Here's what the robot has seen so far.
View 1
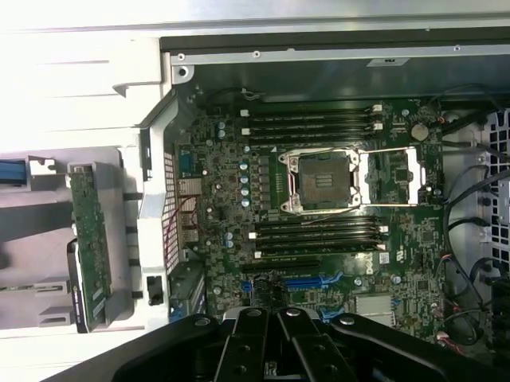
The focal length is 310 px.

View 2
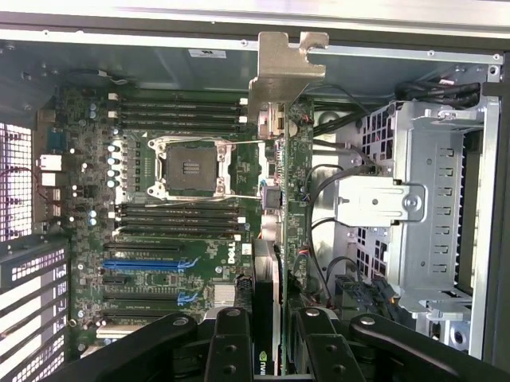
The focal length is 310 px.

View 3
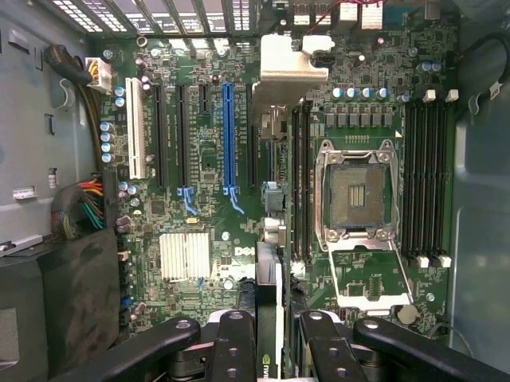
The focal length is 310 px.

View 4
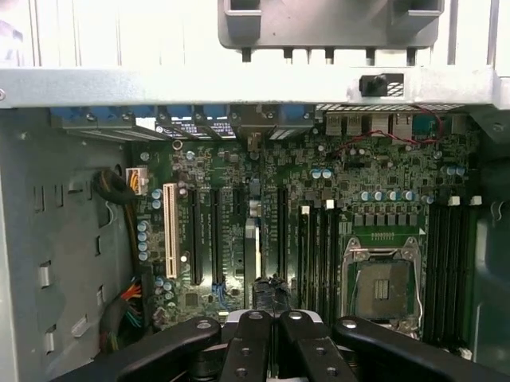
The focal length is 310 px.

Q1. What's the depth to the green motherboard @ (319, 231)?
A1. Approximately 293 millimetres.

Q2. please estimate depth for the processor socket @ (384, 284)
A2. Approximately 300 millimetres.

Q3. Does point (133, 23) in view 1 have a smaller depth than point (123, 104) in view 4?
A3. Nope.

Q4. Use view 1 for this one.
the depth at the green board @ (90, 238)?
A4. Approximately 314 millimetres.

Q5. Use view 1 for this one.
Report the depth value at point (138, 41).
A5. Approximately 202 millimetres.

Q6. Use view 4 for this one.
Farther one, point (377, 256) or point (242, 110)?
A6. Point (377, 256).

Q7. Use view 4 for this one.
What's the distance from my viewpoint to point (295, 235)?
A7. Approximately 294 millimetres.

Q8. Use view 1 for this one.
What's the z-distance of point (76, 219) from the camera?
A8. Approximately 288 millimetres.

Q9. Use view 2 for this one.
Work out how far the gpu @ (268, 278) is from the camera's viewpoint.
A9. Approximately 134 millimetres.

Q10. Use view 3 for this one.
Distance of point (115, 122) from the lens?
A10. Approximately 279 millimetres.

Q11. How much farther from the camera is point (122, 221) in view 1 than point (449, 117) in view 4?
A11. 98 millimetres.

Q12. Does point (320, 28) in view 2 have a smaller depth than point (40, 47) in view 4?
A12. Yep.

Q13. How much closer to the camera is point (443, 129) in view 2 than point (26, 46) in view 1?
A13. 77 millimetres.

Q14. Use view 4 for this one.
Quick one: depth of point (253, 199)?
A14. Approximately 233 millimetres.

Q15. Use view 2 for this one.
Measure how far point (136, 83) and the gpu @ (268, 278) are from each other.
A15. Approximately 306 millimetres.

